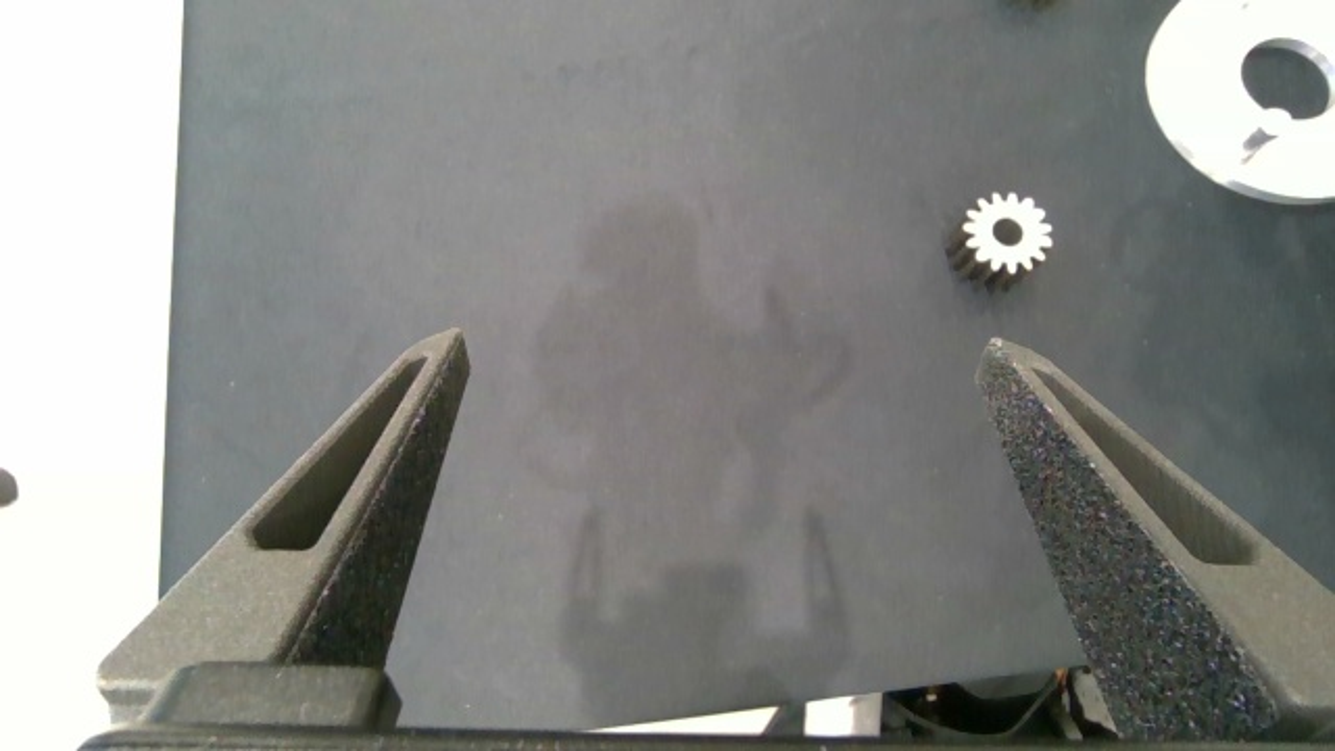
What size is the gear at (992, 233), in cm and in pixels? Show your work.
Actual size ≈ 4.1 cm
Edge pixels: (969, 210), (1030, 271)
Apparent size = √((1030 − 969)² + (271 − 210)²) = 86 px
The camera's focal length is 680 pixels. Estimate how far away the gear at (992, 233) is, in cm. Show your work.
Distance = focal length × actual size / apparent size = 680 × 4.1 / 86 = 32.4 cm
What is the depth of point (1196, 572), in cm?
7.4
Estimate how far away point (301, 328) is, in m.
0.353
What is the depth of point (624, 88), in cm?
37.7
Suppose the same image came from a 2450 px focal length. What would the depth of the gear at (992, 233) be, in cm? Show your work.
Distance = focal length × actual size / apparent size = 2450 × 4.1 / 86 = 116.8 cm
